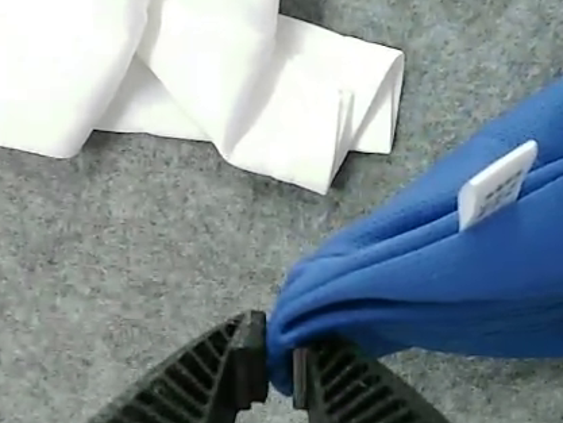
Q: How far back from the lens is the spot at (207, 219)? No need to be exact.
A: 19 centimetres.
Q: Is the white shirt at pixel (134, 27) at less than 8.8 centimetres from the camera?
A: No.
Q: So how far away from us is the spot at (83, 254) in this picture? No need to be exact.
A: 19 centimetres.
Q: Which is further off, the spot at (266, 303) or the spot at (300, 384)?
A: The spot at (266, 303).
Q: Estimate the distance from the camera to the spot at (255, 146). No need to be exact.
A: 17 centimetres.
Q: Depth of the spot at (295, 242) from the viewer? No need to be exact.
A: 18 centimetres.
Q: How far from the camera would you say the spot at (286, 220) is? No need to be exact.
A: 18 centimetres.
